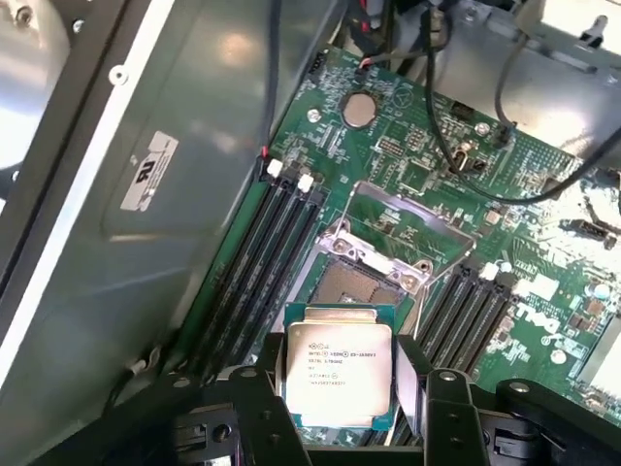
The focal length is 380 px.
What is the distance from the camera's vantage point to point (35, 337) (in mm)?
121

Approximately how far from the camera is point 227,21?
13.8cm

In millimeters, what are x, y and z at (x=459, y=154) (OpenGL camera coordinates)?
(86, 48, -220)

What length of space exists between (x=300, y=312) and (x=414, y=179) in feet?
0.412

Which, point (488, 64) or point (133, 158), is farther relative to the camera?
point (488, 64)

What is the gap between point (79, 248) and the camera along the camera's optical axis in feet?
0.402

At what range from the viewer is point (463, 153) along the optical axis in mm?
219

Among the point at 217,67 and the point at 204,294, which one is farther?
the point at 204,294

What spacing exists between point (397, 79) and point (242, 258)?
0.490 ft

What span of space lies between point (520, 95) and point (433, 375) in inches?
8.28

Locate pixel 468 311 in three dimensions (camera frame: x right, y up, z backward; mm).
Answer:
(96, -45, -232)

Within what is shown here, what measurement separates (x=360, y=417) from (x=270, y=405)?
6.2 cm

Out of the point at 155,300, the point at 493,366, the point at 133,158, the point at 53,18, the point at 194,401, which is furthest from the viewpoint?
the point at 53,18

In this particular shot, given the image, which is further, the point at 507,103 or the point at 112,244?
the point at 507,103

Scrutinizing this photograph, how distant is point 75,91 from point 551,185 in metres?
0.240

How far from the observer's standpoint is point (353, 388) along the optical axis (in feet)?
0.452

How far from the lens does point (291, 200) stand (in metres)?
0.244

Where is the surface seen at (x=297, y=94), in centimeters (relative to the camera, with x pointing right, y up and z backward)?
(-0.8, 9.1, -24.4)

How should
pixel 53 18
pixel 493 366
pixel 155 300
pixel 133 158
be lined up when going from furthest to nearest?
pixel 53 18
pixel 493 366
pixel 155 300
pixel 133 158

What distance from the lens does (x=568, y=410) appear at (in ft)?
0.288

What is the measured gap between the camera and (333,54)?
0.240m

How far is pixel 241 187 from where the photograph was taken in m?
0.241
